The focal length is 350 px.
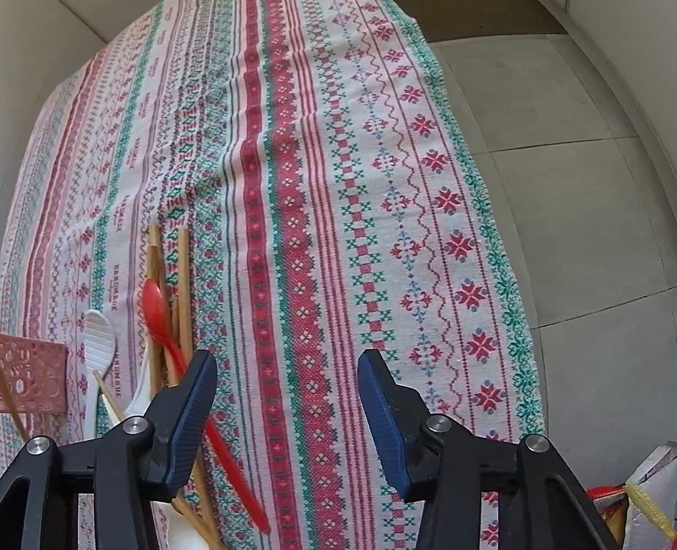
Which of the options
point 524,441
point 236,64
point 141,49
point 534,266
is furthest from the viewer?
point 534,266

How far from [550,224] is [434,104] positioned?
0.382 meters

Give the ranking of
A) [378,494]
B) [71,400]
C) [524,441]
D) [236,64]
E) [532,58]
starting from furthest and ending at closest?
[532,58], [236,64], [71,400], [378,494], [524,441]

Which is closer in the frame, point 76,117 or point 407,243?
point 407,243

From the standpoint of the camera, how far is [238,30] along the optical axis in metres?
0.297

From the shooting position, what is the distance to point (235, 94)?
0.879 feet

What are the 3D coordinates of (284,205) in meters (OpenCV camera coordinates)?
(-0.035, -0.046, 0.223)

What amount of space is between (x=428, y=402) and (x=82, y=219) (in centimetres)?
35.9

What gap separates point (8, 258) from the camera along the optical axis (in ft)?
1.026

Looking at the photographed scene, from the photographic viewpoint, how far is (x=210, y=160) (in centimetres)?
24.7

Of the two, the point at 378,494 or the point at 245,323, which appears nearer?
the point at 378,494

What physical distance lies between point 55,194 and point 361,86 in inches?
14.97

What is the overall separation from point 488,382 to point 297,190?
6.52 inches

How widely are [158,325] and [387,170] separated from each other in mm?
180

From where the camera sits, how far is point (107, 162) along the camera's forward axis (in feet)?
0.975

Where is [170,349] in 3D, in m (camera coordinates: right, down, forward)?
(-0.109, 0.050, 0.204)

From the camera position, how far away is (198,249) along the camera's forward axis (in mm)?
232

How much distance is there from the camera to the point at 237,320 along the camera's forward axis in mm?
212

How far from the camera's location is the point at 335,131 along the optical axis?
227mm

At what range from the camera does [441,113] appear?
216 millimetres

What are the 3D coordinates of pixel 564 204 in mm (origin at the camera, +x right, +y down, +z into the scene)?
(384, -113, 479)

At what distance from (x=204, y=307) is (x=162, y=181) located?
0.123 m
